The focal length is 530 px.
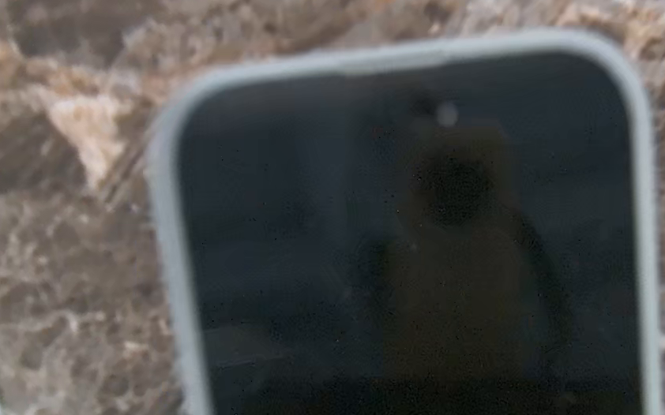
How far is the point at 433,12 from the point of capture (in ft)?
0.302

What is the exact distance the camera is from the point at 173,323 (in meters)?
0.103

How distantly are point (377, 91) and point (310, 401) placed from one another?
0.157 feet

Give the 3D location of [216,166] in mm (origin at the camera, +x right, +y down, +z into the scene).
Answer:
(-17, -5, 89)

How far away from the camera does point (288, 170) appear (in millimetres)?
86

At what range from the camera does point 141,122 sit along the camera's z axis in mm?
104

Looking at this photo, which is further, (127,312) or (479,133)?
(127,312)

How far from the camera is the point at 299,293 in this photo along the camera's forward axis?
0.286 ft

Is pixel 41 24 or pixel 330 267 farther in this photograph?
pixel 41 24

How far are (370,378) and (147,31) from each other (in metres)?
0.067

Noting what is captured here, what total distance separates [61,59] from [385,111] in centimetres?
6.0

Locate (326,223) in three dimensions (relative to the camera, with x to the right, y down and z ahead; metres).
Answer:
(0.000, 0.003, 0.086)

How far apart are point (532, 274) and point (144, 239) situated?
0.069 meters

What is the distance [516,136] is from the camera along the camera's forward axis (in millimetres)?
78

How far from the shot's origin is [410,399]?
8.4cm

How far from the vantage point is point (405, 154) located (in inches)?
3.24

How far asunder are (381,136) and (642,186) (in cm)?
4.0

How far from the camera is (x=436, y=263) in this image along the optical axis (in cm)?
8.2

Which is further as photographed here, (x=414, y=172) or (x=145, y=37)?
(x=145, y=37)

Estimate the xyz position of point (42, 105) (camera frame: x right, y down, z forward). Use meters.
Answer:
(-0.049, -0.016, 0.108)

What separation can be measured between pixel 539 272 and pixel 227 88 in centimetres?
5.5
